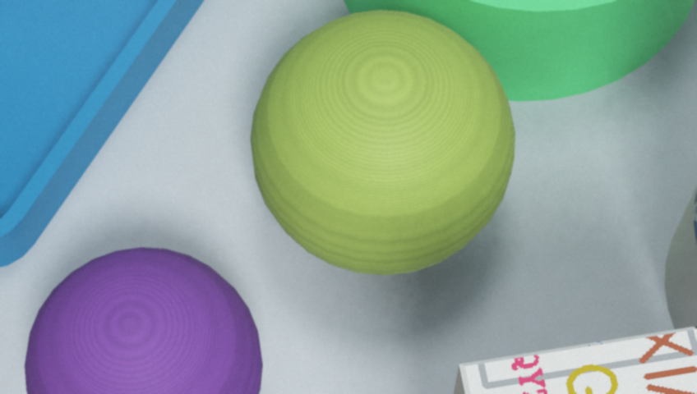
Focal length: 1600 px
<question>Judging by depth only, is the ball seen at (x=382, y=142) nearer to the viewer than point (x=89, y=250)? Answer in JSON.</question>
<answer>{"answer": true}</answer>
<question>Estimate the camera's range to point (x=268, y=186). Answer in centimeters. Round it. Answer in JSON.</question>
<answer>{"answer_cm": 39}</answer>
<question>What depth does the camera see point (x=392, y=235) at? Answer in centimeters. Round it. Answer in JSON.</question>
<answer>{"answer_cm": 38}</answer>
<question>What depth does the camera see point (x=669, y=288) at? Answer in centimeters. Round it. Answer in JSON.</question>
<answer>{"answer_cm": 42}</answer>
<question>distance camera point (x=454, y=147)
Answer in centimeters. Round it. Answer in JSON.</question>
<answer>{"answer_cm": 37}</answer>
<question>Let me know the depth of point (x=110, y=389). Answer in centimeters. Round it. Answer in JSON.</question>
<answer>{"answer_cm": 36}</answer>
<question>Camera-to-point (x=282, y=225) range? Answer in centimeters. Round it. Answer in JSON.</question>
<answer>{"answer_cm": 40}</answer>
